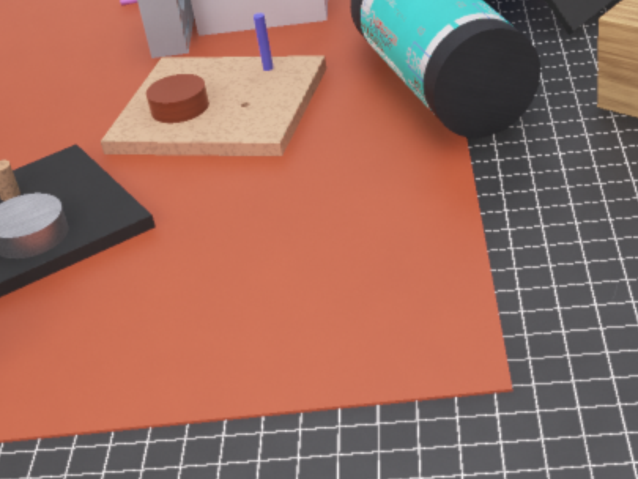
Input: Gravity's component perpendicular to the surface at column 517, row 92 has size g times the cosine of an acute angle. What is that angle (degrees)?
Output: Roughly 90°.
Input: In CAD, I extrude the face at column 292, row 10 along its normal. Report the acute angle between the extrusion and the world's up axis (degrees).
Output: Roughly 90°.
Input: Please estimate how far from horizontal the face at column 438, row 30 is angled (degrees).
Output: Roughly 32°.
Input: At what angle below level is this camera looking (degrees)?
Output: Roughly 34°.
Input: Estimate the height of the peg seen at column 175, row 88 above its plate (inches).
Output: Roughly 0.5 inches.
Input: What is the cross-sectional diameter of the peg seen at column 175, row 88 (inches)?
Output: Roughly 1.4 inches.
